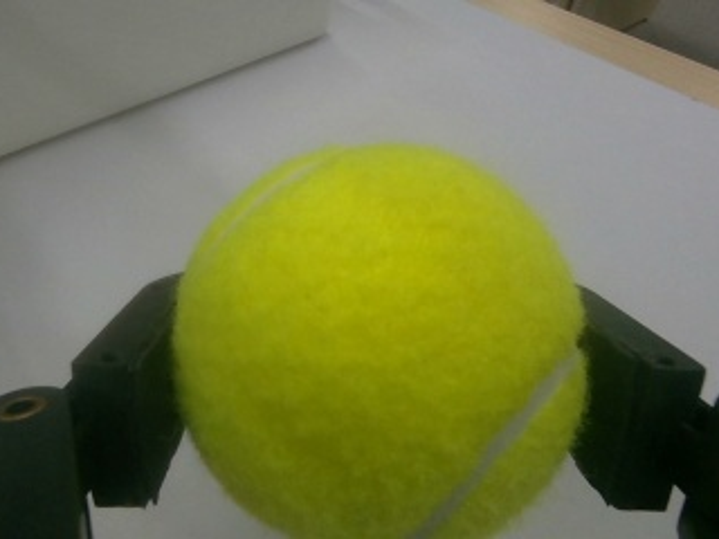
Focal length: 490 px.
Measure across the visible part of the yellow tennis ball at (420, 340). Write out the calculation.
Real size ~ 6.4 cm
Opposite edges: (176, 348), (576, 336)
Size in pixels = sqrt((576 - 176)**2 + (348 - 336)**2) = 400 px
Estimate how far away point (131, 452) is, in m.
0.068
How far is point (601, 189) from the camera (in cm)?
25.3
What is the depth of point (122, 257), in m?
0.224
